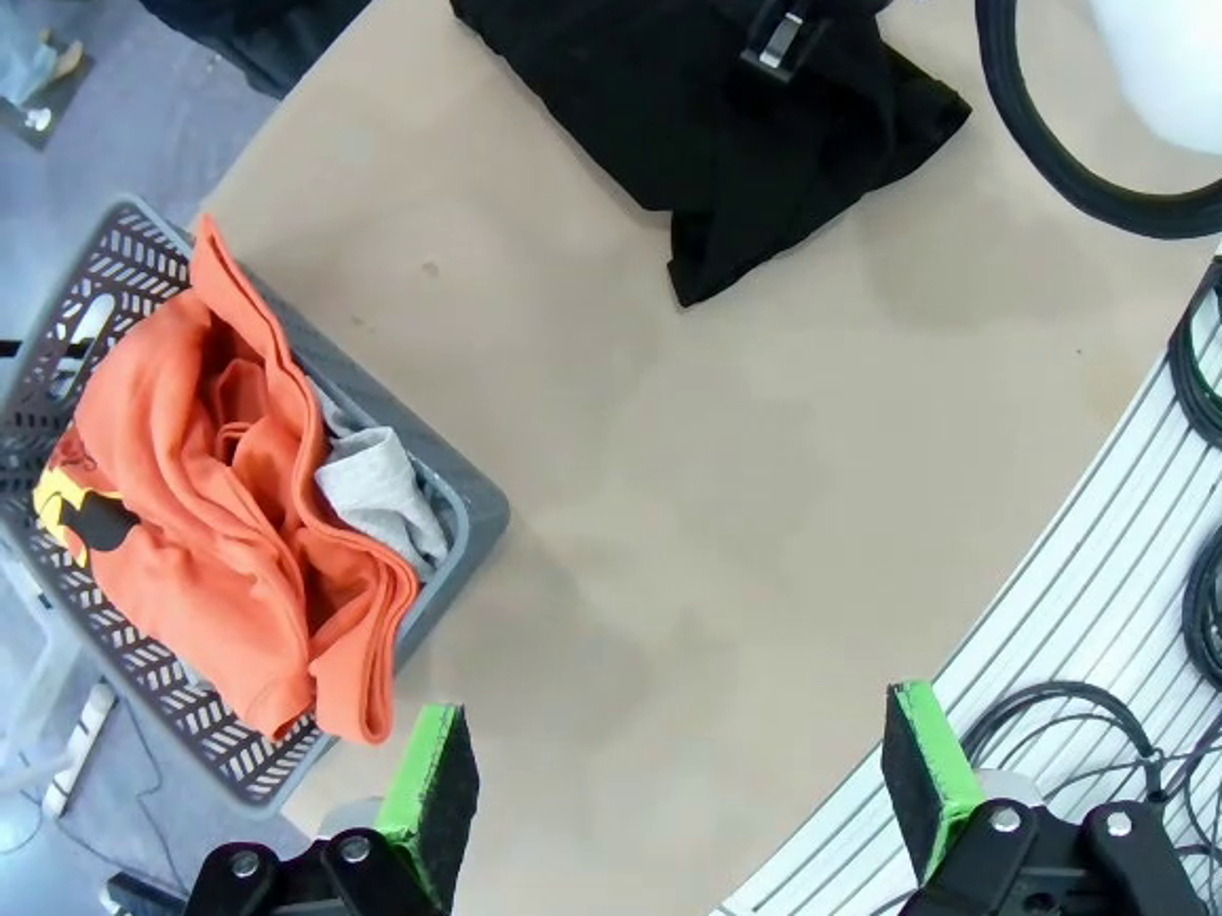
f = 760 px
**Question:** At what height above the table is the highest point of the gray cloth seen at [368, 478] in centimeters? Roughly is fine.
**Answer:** 15cm

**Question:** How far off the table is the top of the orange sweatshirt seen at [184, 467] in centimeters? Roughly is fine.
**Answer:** 15cm

